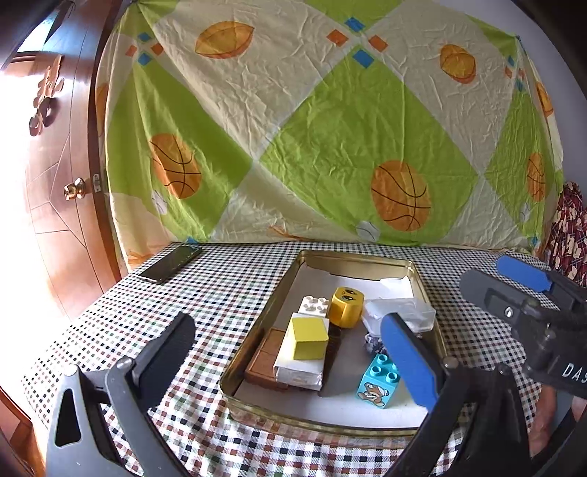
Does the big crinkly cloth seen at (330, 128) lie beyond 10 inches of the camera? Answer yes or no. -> yes
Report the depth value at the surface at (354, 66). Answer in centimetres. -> 33.0 centimetres
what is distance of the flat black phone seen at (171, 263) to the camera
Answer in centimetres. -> 44.0 centimetres
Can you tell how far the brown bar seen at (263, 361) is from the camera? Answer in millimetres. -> 198 millimetres
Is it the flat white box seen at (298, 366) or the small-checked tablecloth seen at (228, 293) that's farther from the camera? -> the small-checked tablecloth
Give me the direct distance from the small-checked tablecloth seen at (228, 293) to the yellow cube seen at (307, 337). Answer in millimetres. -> 217 millimetres
